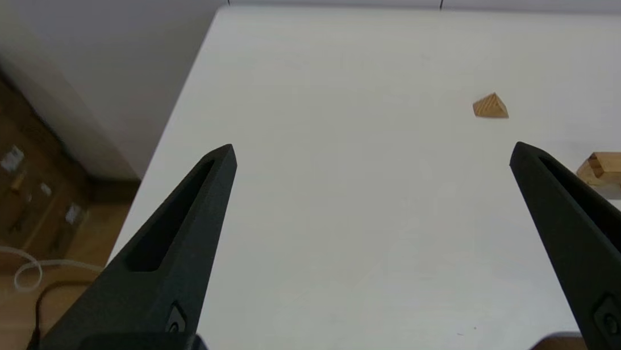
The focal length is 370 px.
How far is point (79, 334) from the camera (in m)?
0.060
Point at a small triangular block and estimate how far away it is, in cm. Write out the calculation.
Pixel: (489, 107)
Endpoints: (473, 105), (504, 105)
Span in the image = 504 - 473 = 31 px
Actual span ~ 4.1 cm
Distance from the camera = focal length * actual span / span in the image = 370 * 4.1 / 31 = 48.9 cm
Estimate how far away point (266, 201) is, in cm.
42.1
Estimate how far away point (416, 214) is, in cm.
41.6
